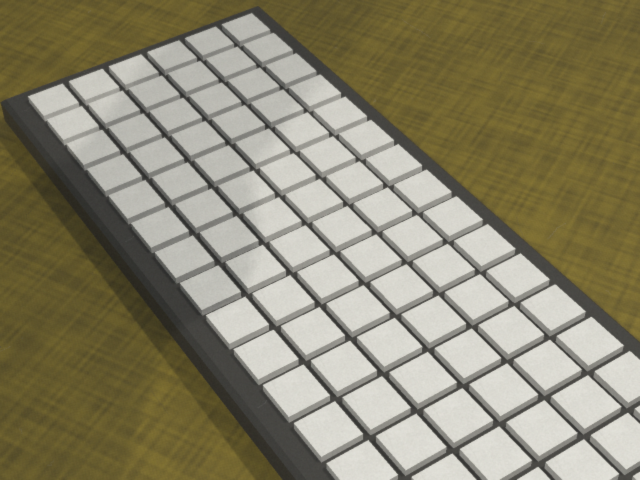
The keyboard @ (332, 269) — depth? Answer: approx. 451 mm
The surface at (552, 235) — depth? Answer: approx. 490 mm
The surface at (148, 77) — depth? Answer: approx. 538 mm
